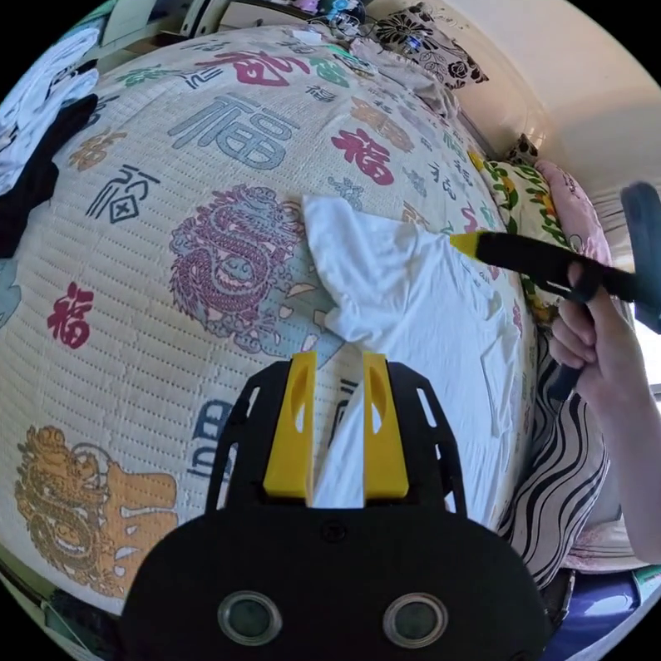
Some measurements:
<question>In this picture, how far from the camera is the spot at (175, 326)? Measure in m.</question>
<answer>0.155</answer>
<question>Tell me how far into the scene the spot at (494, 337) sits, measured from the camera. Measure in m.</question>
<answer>0.434</answer>
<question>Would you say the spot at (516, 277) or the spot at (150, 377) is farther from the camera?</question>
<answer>spot at (516, 277)</answer>
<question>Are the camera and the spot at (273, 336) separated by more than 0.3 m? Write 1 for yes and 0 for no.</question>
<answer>0</answer>
